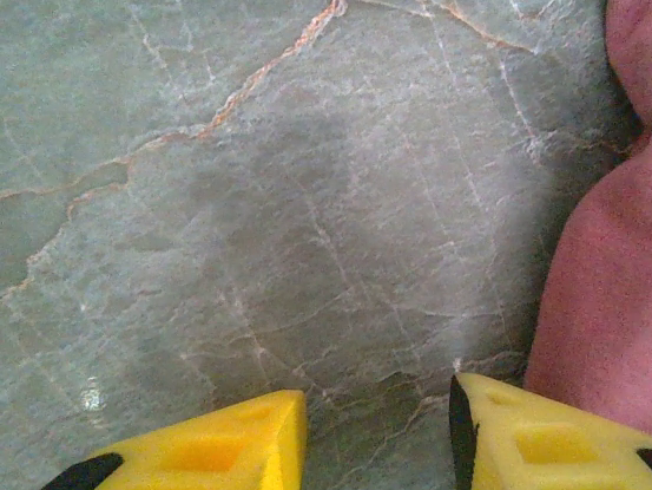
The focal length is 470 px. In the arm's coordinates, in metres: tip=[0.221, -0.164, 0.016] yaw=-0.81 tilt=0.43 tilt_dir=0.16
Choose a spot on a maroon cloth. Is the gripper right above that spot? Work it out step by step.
Maroon cloth: at (645, 335)
Spot straight below the gripper: (369, 385)
Offset right in the image ≈ 0.058 m
Offset up in the image ≈ 0.009 m
Image right, in the arm's axes = (cos(yaw), sin(yaw)) = (cos(-0.81), sin(-0.81)) = (0.689, -0.724)
Image up, in the arm's axes = (-sin(yaw), cos(yaw)) = (0.724, 0.689)
Move = offset right · image right + offset up · image up = 0.058 · (0.689, -0.724) + 0.009 · (0.724, 0.689) = (0.046, -0.036) m
Target = tip + move = (0.221, -0.164) + (0.046, -0.036) = (0.267, -0.200) m
Distance to move = √(0.046² + (-0.036)²) = 0.058 m
Lined up (within 0.02 m)? 0.058 ≥ 0.02, so no
